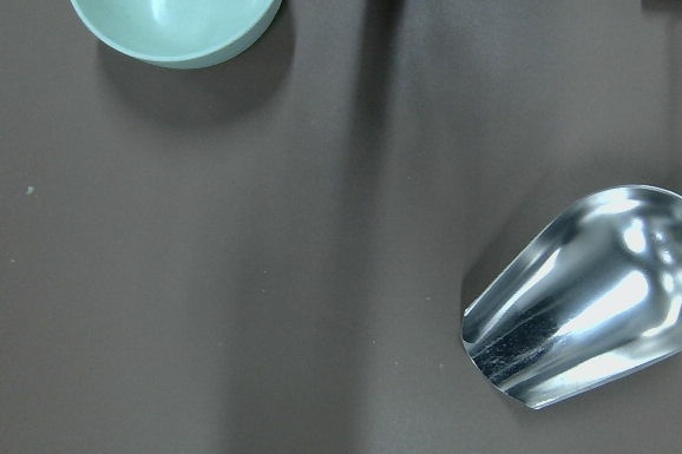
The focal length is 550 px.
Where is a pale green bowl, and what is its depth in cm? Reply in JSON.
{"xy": [169, 8], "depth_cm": 35.9}
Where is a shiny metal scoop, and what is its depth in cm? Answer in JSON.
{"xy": [617, 285], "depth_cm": 31.2}
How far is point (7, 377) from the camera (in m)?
0.358
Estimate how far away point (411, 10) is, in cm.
35.5
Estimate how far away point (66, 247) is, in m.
0.361
